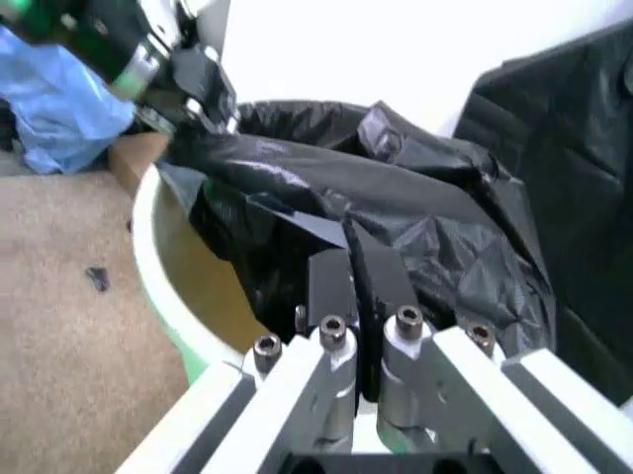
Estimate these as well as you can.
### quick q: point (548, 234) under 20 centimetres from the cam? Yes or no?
No.

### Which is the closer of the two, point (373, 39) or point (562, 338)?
point (562, 338)

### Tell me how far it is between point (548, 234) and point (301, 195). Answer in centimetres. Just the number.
39.4

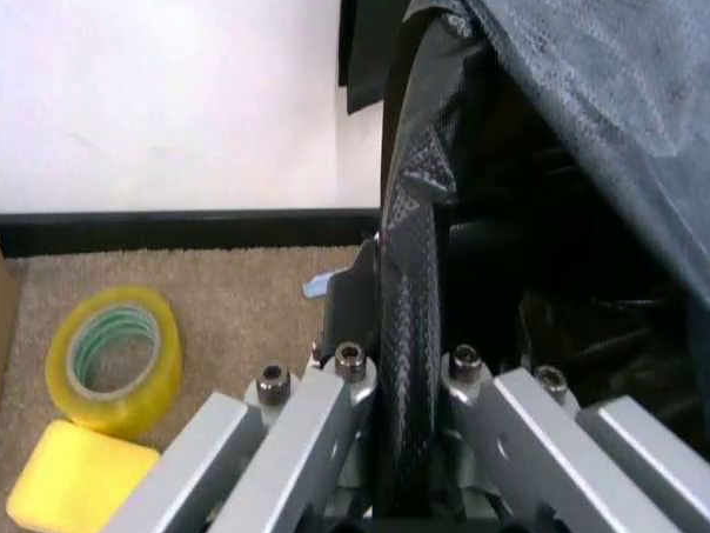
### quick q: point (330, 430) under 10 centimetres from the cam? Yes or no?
Yes.

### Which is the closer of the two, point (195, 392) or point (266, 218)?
point (195, 392)

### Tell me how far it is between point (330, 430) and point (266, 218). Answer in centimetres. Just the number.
44.8

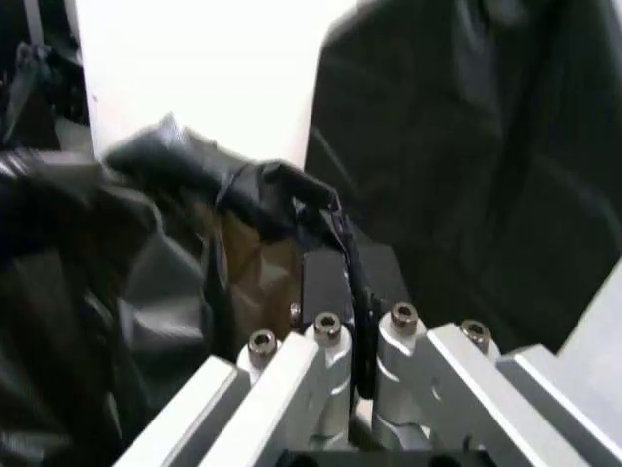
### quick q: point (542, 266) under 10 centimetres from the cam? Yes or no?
No.

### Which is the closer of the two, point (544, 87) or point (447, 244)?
point (544, 87)

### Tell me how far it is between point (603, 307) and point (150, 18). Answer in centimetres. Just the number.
66.7

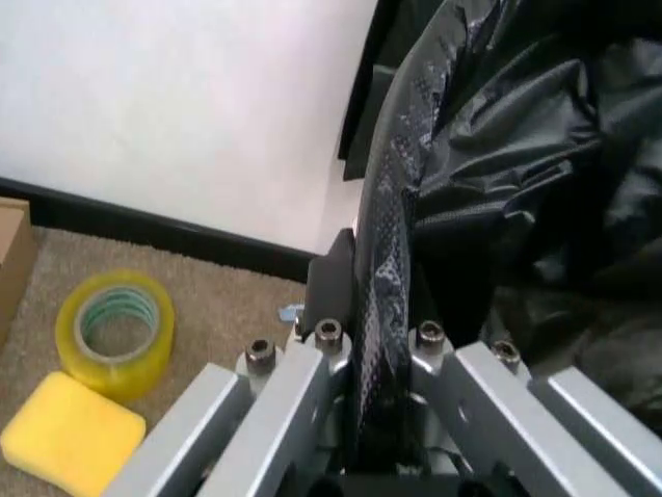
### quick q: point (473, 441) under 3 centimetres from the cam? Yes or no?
No.

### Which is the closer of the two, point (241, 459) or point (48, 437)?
point (241, 459)

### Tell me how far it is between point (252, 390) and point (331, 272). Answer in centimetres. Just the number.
4.3

